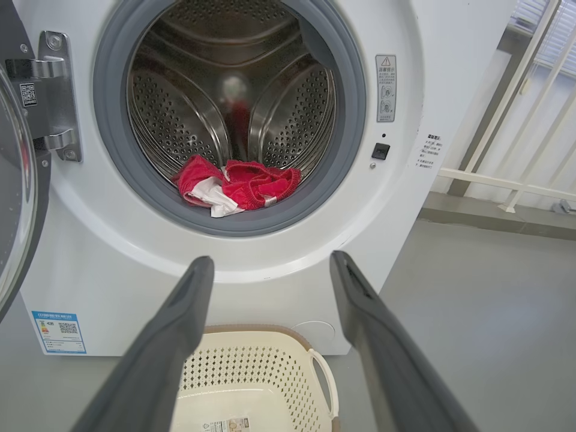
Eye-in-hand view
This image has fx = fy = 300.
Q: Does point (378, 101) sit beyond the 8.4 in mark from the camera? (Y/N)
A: Y
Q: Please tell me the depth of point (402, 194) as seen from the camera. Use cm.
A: 42.0 cm
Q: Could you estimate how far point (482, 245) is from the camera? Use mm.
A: 1239 mm
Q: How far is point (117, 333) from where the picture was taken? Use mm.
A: 473 mm
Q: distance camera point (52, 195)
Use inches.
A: 13.2 in
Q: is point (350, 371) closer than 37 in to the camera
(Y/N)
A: Y
